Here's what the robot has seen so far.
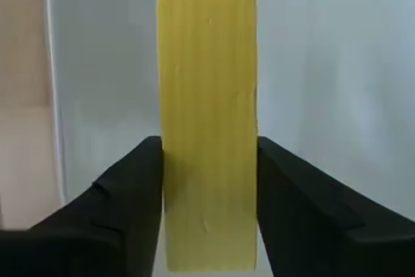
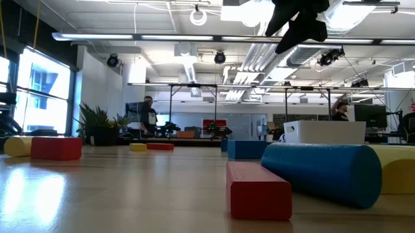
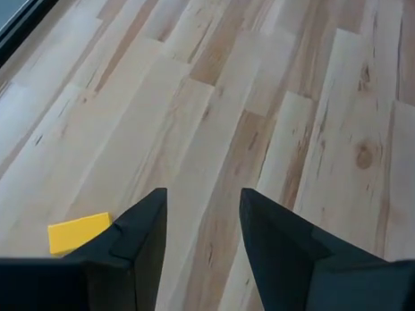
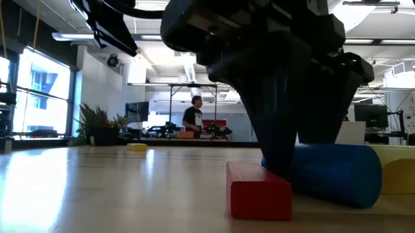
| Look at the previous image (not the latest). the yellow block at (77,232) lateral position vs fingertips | left: 11.4 cm |
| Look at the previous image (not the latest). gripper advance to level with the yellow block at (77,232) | 14.5 cm |
